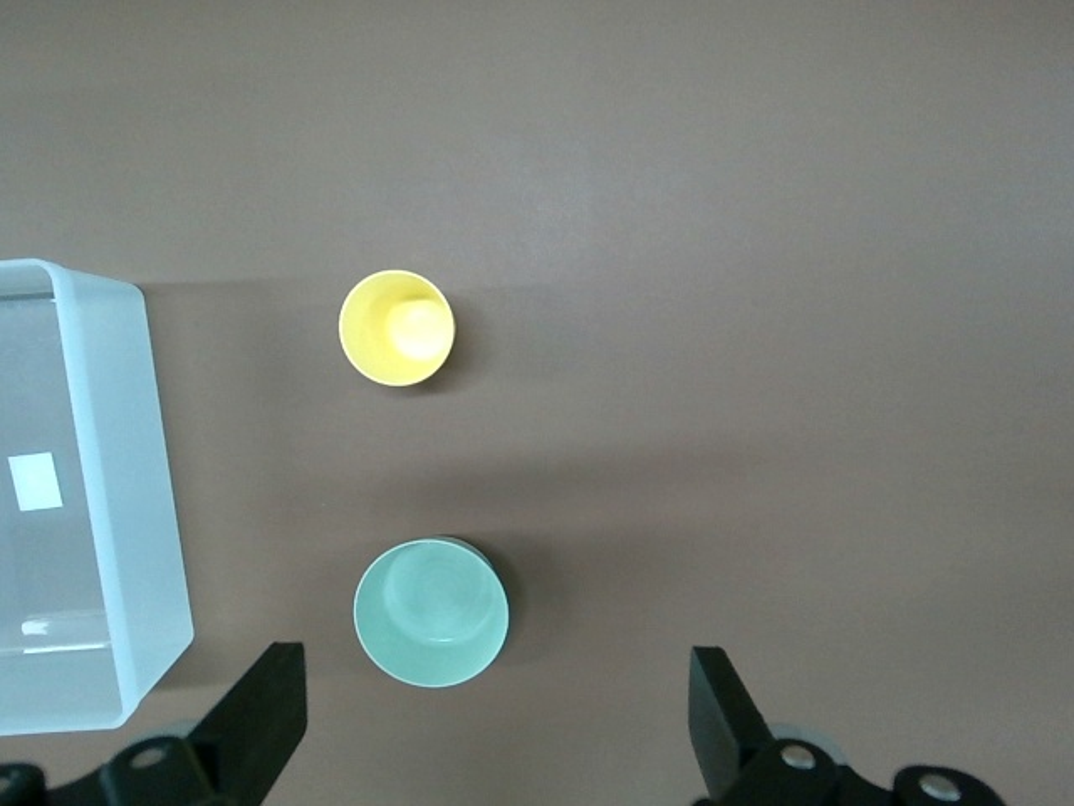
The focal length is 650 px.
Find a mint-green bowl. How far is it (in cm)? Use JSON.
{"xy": [430, 600], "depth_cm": 55.2}
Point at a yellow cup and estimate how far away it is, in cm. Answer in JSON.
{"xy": [396, 323], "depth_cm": 50.9}
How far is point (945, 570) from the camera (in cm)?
54.5
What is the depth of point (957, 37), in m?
0.48
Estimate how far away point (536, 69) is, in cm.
48.4
